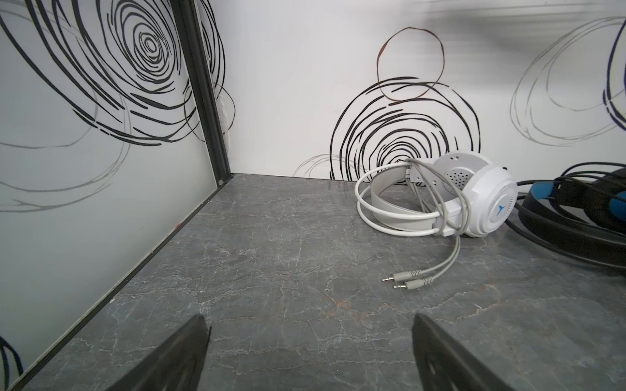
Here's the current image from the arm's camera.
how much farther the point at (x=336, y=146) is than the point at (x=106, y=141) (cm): 20.2
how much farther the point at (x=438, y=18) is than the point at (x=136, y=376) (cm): 30.5
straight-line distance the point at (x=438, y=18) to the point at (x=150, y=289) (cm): 58.1
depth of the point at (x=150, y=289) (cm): 26.2
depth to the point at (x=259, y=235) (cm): 34.1
